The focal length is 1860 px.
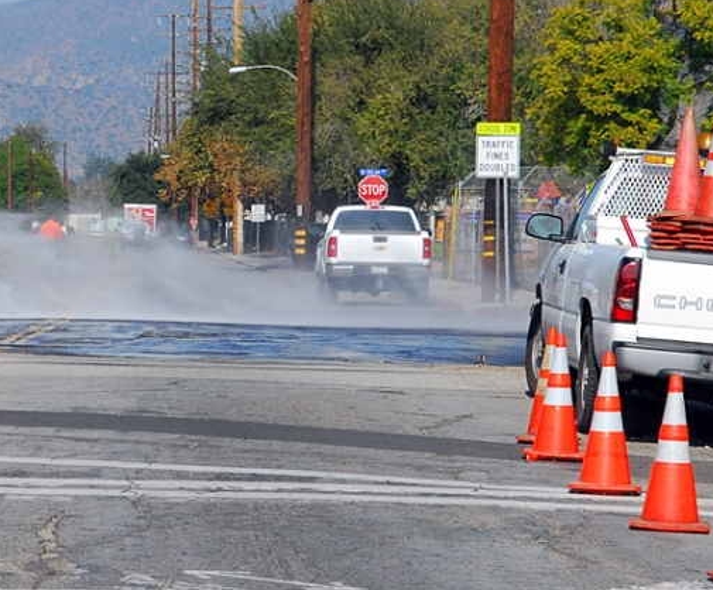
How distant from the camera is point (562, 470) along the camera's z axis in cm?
1208

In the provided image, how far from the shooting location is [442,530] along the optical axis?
9.38 m

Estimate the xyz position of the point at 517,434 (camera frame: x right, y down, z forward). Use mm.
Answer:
(1211, 1049, 14116)

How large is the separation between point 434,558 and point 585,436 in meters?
5.89

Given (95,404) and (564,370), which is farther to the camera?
(95,404)

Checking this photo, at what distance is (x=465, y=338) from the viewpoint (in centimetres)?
2532

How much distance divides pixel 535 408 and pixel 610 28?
1598 inches

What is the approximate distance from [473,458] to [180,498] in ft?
9.87

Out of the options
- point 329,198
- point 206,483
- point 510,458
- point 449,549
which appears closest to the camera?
point 449,549

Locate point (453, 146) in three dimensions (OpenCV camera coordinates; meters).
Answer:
(3.21, -4.93, 61.68)

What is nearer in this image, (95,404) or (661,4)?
(95,404)

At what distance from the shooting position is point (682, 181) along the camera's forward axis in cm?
1355

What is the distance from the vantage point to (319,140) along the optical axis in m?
63.9

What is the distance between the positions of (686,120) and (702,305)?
4.93 ft

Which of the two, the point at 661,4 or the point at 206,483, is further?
the point at 661,4

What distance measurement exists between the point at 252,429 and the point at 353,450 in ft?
4.02

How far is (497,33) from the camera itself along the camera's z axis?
32088mm

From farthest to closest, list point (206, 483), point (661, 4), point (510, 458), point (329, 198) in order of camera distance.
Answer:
point (329, 198) → point (661, 4) → point (510, 458) → point (206, 483)

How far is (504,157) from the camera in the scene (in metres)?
31.7

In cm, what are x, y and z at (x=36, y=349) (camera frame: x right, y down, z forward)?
(-364, 62, 2096)

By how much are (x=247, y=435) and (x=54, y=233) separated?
53591 mm

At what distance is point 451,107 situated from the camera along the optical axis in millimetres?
62038

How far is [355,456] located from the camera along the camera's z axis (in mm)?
12255
